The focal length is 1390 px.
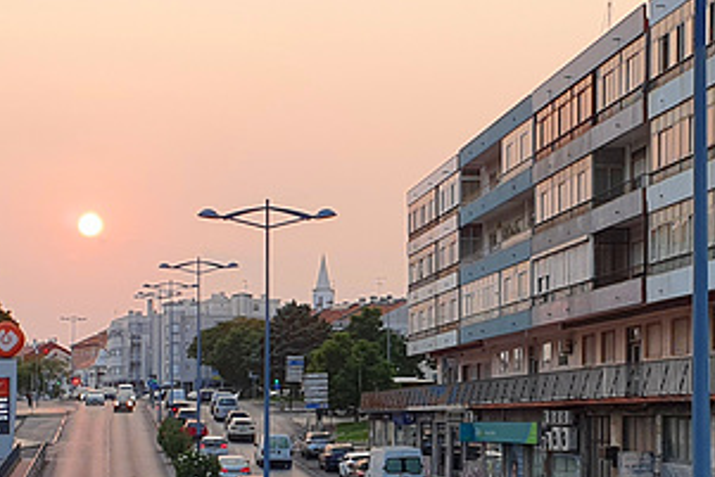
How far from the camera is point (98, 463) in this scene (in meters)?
75.7

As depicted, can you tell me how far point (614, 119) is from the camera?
149 ft

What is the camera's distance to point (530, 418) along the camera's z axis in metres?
53.3

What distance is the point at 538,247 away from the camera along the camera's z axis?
5361 cm

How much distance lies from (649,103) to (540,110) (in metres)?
12.0

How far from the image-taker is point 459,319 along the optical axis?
66.1 meters

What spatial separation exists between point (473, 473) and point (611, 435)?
58.6 ft

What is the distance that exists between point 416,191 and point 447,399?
16.9 meters

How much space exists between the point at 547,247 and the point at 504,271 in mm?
6355

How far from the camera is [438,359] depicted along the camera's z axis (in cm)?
7548

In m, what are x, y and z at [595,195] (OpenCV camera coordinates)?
(8.19, -1.49, 47.69)

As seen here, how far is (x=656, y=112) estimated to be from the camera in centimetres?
4191

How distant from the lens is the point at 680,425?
3914 centimetres

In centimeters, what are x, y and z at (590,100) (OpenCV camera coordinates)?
(810, -480, 4830)

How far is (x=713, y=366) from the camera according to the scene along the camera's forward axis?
1436 inches

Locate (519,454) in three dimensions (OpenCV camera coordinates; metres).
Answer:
(6.44, 8.64, 55.00)
